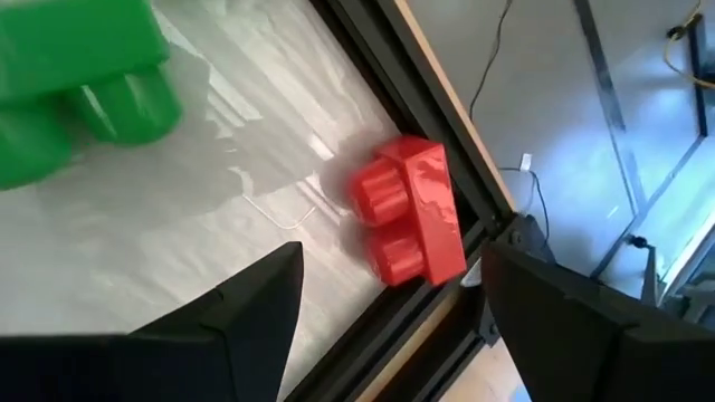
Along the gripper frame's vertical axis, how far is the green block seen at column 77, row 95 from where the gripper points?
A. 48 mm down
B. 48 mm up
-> B
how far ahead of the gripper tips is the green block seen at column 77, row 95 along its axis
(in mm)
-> 8 mm
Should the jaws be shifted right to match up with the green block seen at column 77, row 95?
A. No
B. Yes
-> A
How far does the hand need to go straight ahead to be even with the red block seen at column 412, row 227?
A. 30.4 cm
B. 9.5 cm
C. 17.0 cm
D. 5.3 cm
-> D
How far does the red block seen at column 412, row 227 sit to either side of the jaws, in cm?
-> 1.5 cm to the right
